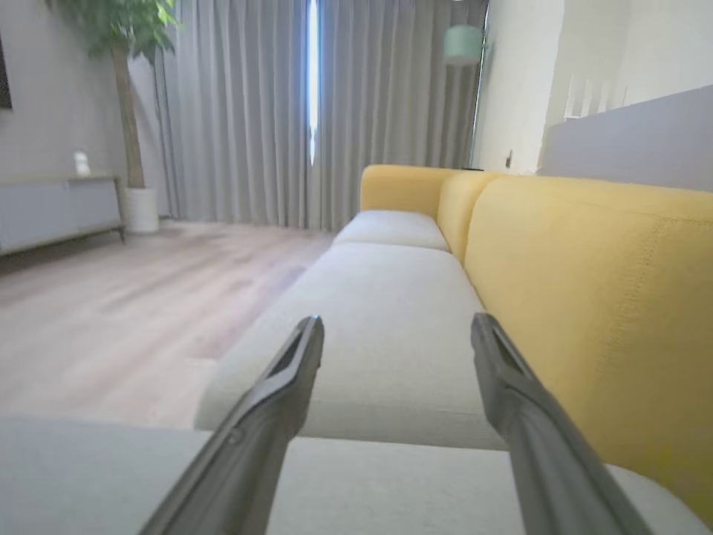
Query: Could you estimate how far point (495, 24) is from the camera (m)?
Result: 2.81
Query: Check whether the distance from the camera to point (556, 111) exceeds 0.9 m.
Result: yes
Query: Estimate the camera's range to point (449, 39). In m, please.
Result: 2.72
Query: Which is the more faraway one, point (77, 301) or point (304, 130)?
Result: point (304, 130)
